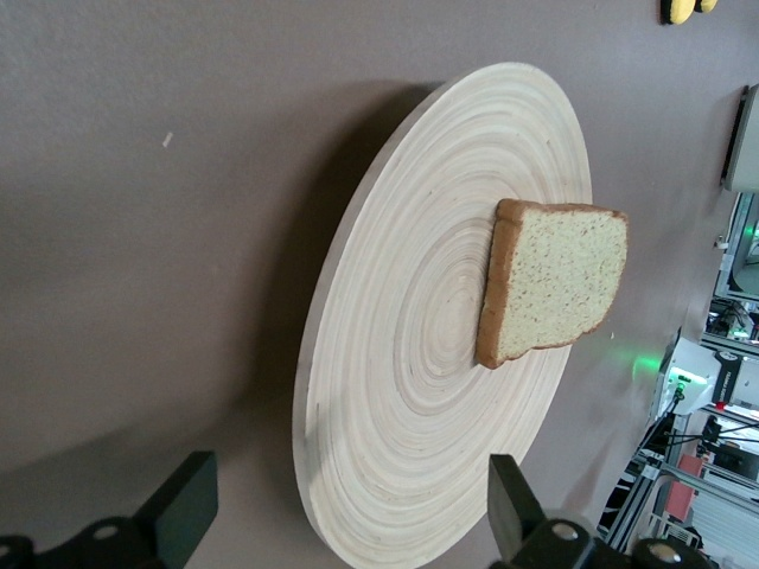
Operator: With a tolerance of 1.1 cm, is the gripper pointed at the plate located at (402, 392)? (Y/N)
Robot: N
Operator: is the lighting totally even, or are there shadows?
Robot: it's not even, there's a strong dark shadow on the surface to the left of the round board.
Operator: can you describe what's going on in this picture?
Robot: a slice of bread sits on a round, pale wooden board with ring patterns, on a plain greyish-brown surface. two dark gripper fingers poke in from the bottom edge. off to the right there's a cluttered background with equipment, cables and metal framing, and the whole view looks turned on its side.
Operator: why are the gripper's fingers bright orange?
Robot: they aren't orange, the gripper's fingers are black.
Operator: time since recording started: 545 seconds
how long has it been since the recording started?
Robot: it's been 545 seconds since the recording started.
